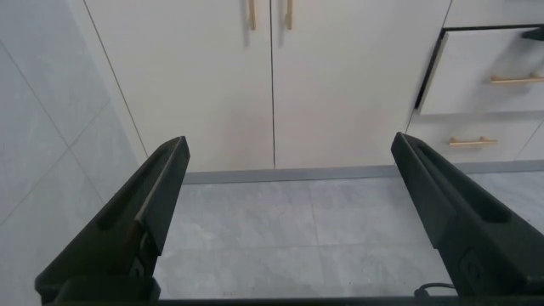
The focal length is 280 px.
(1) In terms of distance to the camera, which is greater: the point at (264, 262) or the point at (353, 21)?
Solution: point at (264, 262)
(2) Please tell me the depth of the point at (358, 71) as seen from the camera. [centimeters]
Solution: 70.5
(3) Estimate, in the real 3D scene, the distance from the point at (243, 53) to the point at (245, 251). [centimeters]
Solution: 53.8
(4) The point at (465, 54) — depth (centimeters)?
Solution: 68.6
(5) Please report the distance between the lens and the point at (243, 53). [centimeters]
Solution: 66.1
